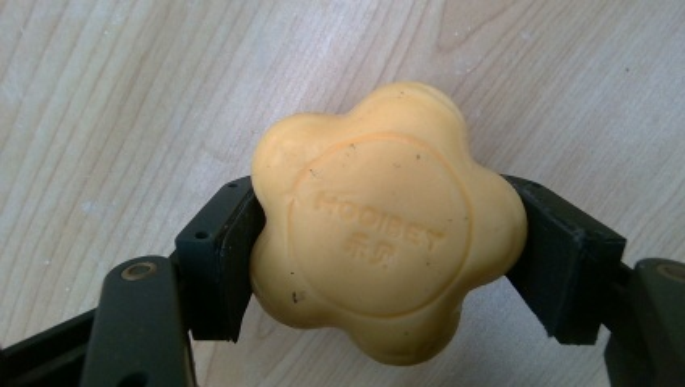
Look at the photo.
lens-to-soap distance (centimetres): 6
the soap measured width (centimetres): 5
